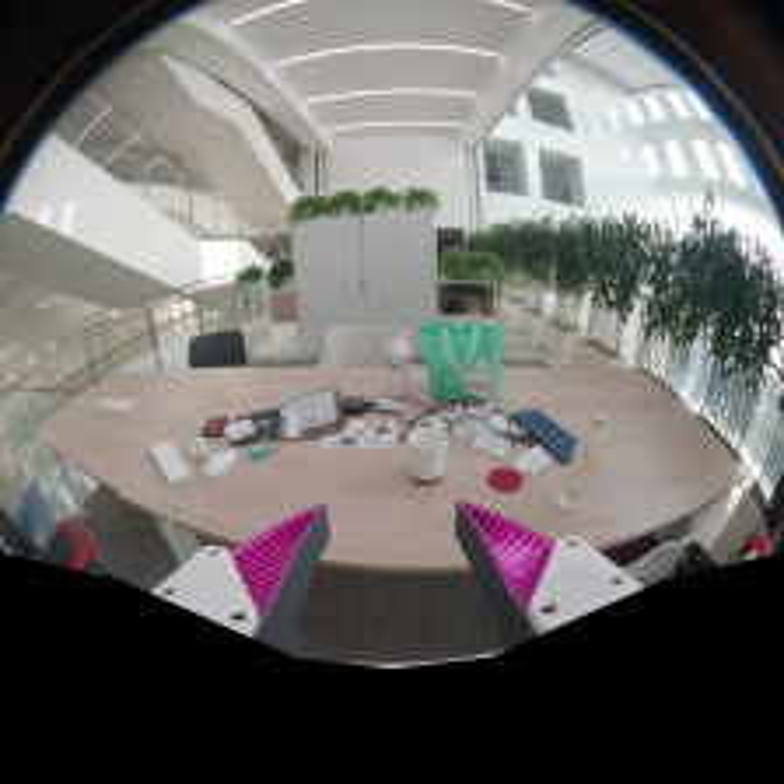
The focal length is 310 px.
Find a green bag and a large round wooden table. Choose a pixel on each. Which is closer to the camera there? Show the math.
Green bag: pixel (460, 355), depth ≈ 98.3 cm
Large round wooden table: pixel (351, 509), depth ≈ 60.9 cm
Comparison: 60.9 < 98.3
Closer to the camera: large round wooden table
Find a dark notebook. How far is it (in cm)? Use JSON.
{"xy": [547, 435], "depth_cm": 80.3}
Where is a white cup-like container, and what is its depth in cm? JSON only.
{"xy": [428, 449], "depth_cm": 63.4}
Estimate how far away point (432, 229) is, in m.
2.953
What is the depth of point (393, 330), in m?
1.425
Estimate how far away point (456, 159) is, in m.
5.887
